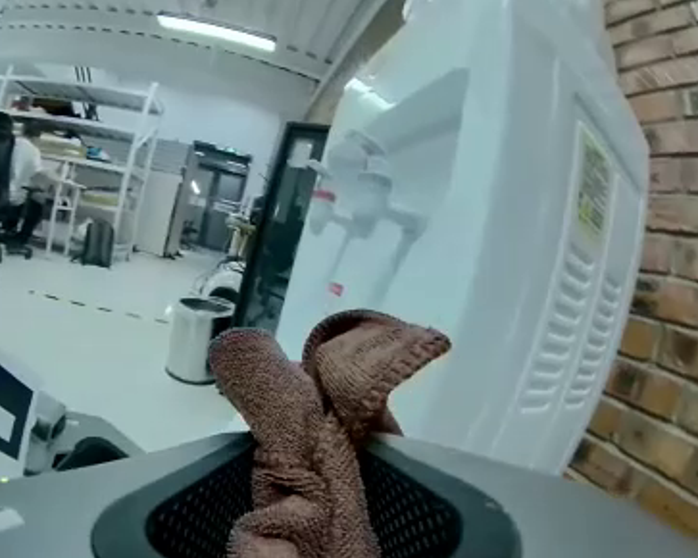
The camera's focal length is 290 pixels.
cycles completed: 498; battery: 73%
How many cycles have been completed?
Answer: 498 cycles
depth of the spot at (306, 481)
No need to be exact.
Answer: 8 cm.
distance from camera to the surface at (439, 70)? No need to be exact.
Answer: 17 cm.
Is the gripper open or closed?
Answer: Closed, or nearly so
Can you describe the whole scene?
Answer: A gripper with brown, knitted-looking fingers is in front of a white water dispenser that stands by a brick wall. Behind it is a bright room with a pale floor, a white bin, shelves holding various items and a person sitting at the left edge. A long ceiling light is on overhead.
